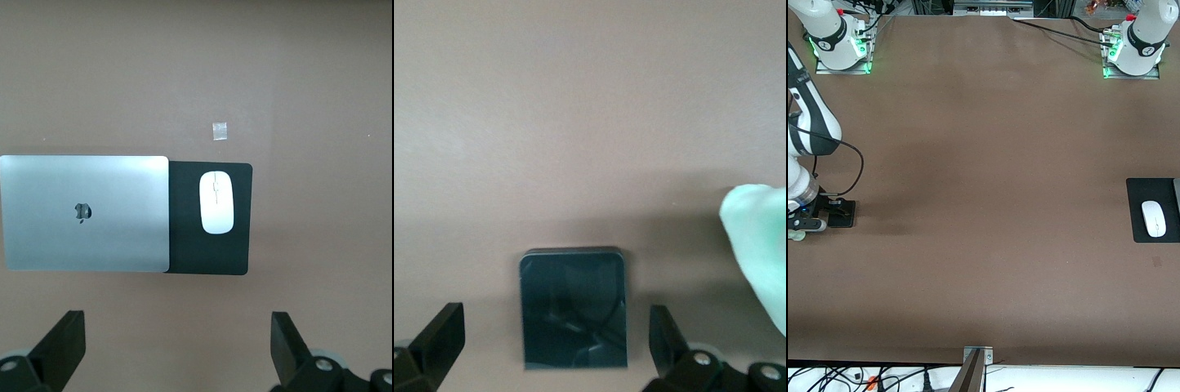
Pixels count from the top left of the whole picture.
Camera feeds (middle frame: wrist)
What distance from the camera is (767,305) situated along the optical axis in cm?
19.0

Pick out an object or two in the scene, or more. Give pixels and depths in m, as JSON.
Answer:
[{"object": "black phone", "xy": [574, 306], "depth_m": 0.216}]

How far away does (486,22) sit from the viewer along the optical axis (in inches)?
8.56

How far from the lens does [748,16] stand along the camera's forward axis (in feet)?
0.714

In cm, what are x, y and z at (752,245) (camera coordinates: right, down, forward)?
(8.9, 2.7, 17.4)

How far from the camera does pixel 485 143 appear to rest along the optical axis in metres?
0.221

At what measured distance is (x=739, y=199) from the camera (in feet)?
0.666

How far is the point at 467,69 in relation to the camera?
0.718ft

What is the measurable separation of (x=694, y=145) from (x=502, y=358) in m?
0.207

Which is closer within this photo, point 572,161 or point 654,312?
point 654,312

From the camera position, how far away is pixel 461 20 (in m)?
0.217

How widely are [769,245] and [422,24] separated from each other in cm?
25.9

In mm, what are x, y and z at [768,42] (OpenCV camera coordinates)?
(122, -105, 218)

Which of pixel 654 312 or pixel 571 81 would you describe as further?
pixel 571 81

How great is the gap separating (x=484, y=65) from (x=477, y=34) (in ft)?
0.070

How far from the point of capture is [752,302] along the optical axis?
22.7 cm

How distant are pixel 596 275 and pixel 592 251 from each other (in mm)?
17
